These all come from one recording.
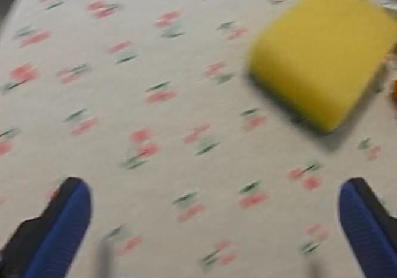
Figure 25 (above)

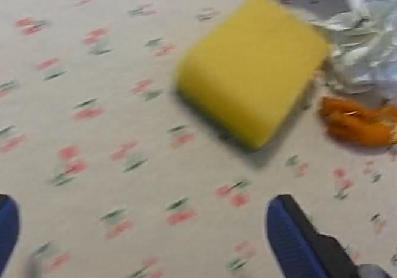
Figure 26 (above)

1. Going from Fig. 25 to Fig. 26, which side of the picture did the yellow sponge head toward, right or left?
left
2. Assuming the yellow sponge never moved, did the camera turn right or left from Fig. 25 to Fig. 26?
right
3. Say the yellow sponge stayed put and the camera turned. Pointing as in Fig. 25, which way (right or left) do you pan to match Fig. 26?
right
